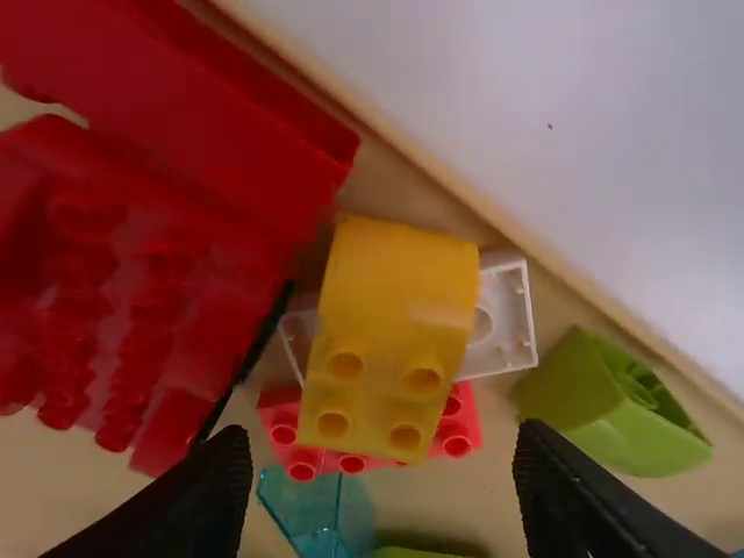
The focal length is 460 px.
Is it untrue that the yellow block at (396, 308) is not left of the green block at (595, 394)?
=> yes
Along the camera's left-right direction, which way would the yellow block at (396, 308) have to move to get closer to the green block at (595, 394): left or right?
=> right
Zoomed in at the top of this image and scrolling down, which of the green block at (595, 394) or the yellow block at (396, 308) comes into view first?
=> the yellow block
